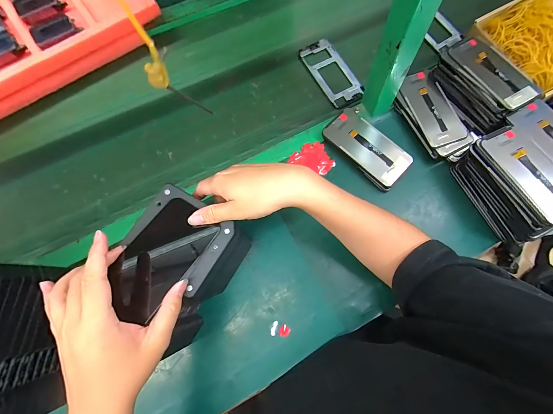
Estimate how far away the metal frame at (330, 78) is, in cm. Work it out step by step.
Endpoints: (310, 44), (352, 102)
Actual size ≈ 14.6 cm
Size in the image = √((352 − 310)² + (102 − 44)²) = 72 px
Focal length ≈ 270 px
Depth = focal length × actual size / size in the image = 270 × 14.6 / 72 = 54.8 cm
